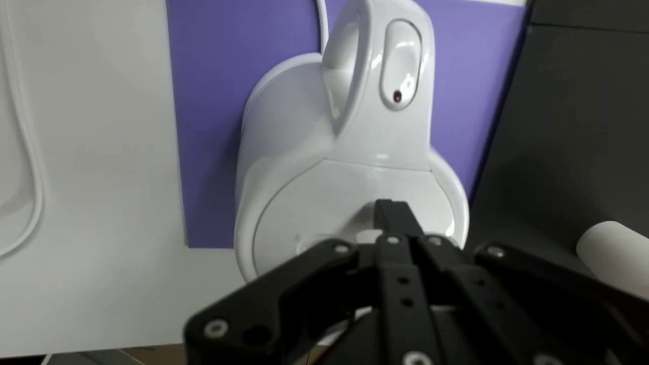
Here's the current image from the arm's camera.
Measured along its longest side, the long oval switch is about 3.8 cm.
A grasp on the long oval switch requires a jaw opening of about 1.6 cm.
